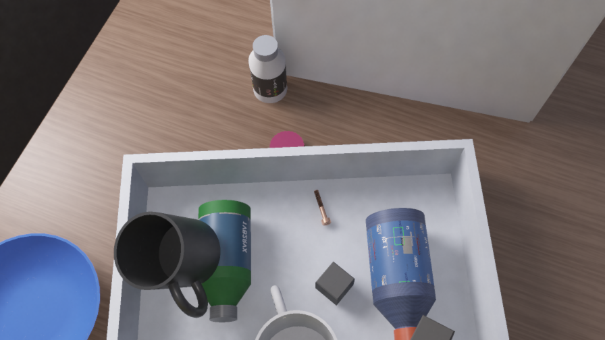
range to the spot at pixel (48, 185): 742 mm.
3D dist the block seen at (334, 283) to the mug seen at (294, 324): 62 mm.
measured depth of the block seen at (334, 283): 651 mm.
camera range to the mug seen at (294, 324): 645 mm.
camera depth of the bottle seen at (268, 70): 722 mm.
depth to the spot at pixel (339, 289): 648 mm.
